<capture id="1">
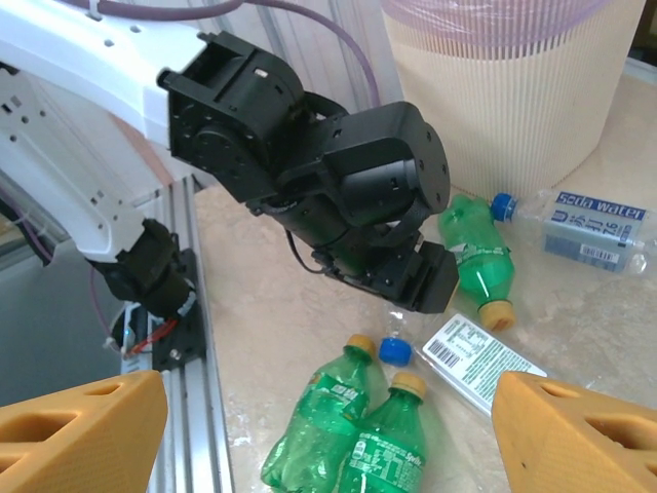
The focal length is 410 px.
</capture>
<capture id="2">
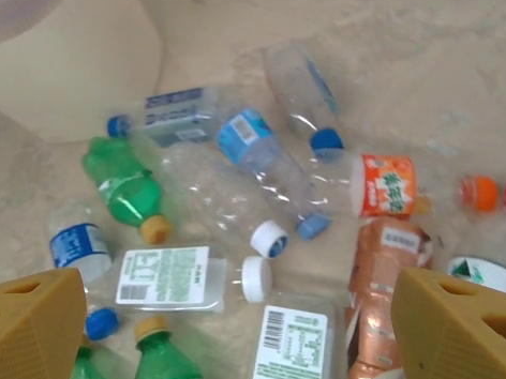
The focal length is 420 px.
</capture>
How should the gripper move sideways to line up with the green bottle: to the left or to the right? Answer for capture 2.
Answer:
Left.
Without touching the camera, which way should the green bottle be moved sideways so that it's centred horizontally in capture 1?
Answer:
Left.
